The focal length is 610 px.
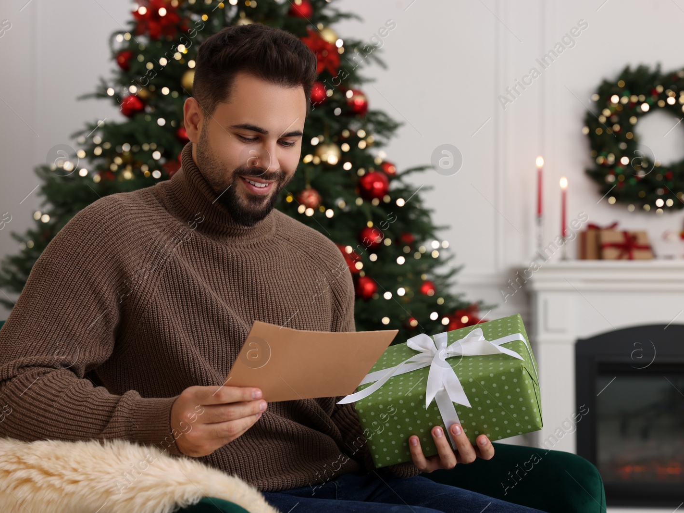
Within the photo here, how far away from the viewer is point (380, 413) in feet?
3.55

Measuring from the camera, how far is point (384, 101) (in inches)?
122

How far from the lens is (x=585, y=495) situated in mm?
1144

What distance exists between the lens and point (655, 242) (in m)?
3.01

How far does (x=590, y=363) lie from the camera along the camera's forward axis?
2868mm

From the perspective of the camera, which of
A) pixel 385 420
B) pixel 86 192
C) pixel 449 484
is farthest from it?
pixel 86 192

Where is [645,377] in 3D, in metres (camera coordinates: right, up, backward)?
(1.47, -0.58, -2.92)

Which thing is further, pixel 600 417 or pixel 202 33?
pixel 600 417

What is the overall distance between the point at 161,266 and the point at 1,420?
0.34 meters

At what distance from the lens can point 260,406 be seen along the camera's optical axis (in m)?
0.87

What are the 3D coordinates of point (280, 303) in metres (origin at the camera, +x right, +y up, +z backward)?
(-0.12, -0.09, -1.21)

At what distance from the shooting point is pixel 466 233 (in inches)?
123

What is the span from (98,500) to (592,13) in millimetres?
3188

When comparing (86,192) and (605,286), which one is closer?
(86,192)

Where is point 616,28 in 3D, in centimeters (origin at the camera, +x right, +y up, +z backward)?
(139, 116, -306)

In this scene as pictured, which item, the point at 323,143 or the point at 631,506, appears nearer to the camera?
the point at 323,143

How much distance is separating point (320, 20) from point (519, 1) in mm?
1364

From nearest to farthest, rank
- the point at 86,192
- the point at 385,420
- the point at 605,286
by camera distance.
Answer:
the point at 385,420, the point at 86,192, the point at 605,286

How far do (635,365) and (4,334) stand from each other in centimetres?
276

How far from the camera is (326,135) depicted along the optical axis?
221 centimetres

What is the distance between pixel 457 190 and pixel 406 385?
7.15 feet

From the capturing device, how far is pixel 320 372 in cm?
91

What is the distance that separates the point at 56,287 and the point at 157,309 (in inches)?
6.6
